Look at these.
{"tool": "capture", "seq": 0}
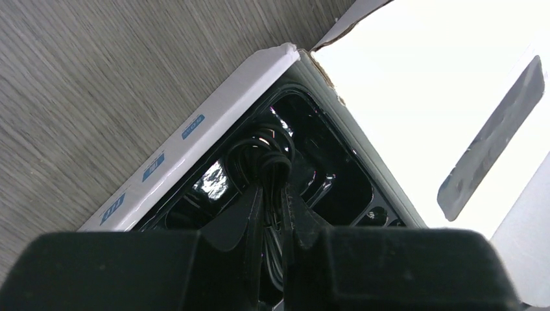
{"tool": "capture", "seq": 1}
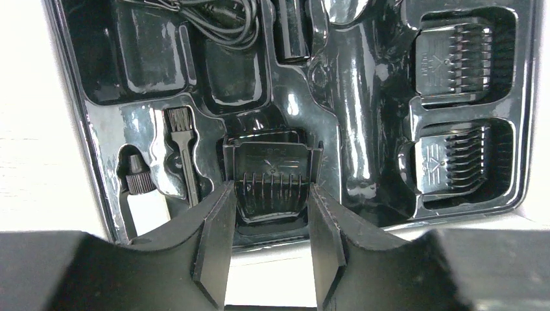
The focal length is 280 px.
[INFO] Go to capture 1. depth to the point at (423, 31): 15.5 centimetres
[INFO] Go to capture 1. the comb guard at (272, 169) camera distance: 14.9 centimetres
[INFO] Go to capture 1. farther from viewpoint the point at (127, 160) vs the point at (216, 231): the point at (127, 160)
